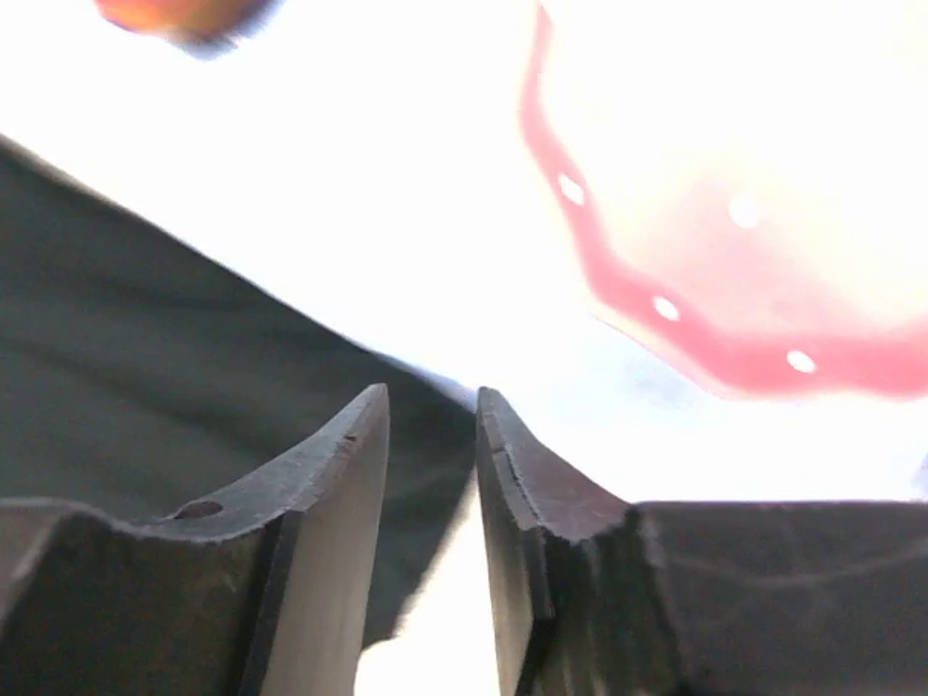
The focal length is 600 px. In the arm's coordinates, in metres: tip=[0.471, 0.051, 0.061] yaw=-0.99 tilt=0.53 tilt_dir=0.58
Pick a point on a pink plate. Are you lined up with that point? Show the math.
Pink plate: pixel (713, 193)
Where the gripper would land: (436, 345)
Error right in the image ≈ 0.076 m
Error up in the image ≈ 0.047 m
Image right, in the arm's axes = (cos(yaw), sin(yaw)) = (cos(-0.99), sin(-0.99)) = (0.549, -0.836)
Image up, in the arm's axes = (-sin(yaw), cos(yaw)) = (0.836, 0.549)
Move = error right × image right + error up × image up = 0.076 × (0.549, -0.836) + 0.047 × (0.836, 0.549) = (0.081, -0.038) m
Goal = tip + move = (0.471, 0.051) + (0.081, -0.038) = (0.552, 0.013) m
Length of the move = √(0.081² + (-0.038)²) = 0.089 m
Lined up (within 0.02 m)? 0.089 ≥ 0.02, so no
